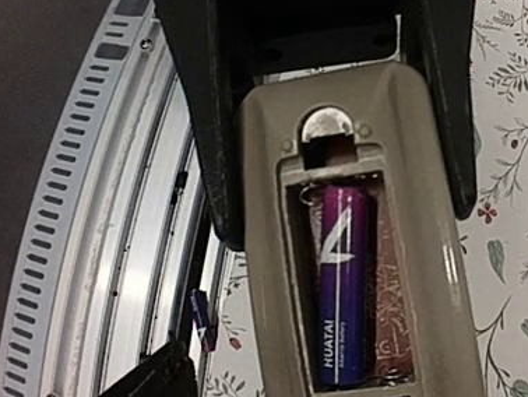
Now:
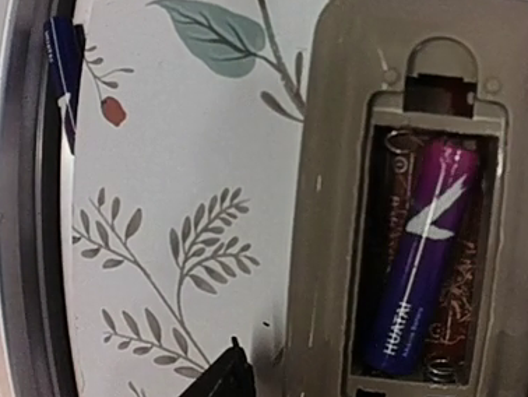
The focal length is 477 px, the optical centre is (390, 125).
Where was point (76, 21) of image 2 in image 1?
[202, 288]
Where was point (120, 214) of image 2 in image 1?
[235, 381]
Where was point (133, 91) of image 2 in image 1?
[244, 338]
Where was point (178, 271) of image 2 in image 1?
out of view
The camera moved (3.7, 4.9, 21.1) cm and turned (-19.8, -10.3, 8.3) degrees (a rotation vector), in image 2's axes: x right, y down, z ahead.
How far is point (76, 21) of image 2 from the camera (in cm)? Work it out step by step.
Match in image 1: (202, 288)
Lens distortion: too large to triangulate
Depth ≈ 12.6 cm
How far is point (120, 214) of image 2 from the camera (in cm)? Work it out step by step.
Match in image 1: (235, 381)
Lens distortion: too large to triangulate
Depth ≈ 10.2 cm
